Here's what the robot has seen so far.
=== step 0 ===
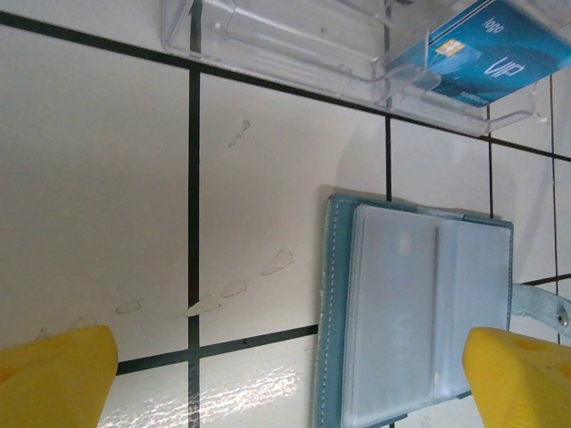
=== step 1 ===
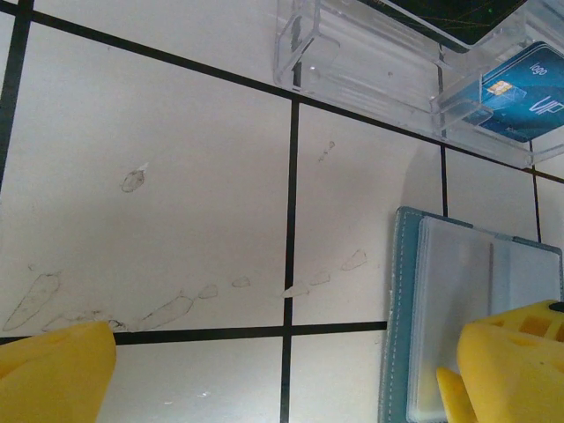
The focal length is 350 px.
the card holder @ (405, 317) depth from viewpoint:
161 mm
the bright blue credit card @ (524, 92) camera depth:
187 mm
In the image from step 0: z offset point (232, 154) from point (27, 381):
65 mm
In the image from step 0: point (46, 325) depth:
97 mm
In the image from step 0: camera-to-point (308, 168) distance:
149 mm
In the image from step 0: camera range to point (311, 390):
146 mm
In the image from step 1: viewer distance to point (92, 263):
109 mm
